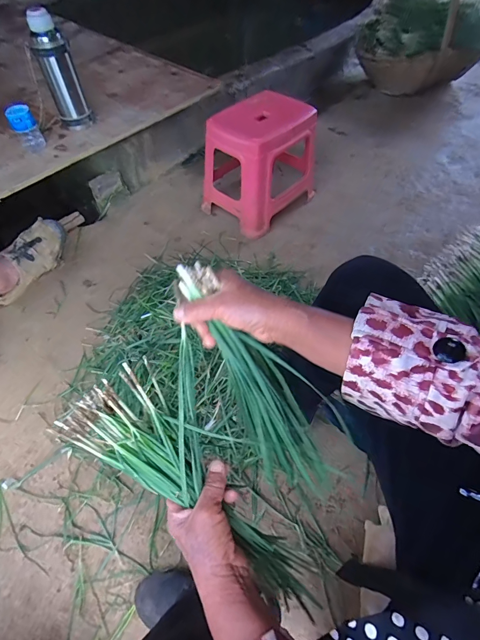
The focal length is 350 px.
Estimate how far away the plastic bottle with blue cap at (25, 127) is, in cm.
103.7
